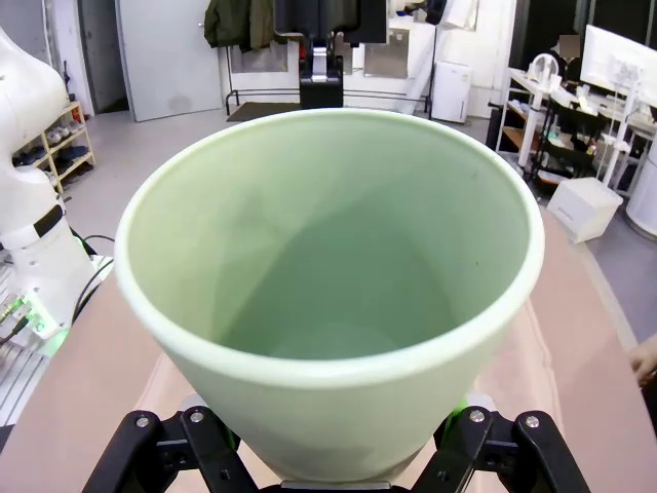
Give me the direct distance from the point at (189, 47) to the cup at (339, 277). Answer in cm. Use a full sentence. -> In the real scene, the point at (189, 47) and the cup at (339, 277) are separated by 390.3 cm, point to point.
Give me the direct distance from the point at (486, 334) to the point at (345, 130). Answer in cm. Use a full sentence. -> In the real scene, the point at (486, 334) and the point at (345, 130) are separated by 8.1 cm, point to point.
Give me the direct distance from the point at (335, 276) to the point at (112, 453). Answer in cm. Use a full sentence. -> In the real scene, the point at (335, 276) and the point at (112, 453) are separated by 9.6 cm, point to point.
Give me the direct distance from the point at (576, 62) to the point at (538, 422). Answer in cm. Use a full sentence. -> In the real scene, the point at (576, 62) and the point at (538, 422) are separated by 359.7 cm, point to point.
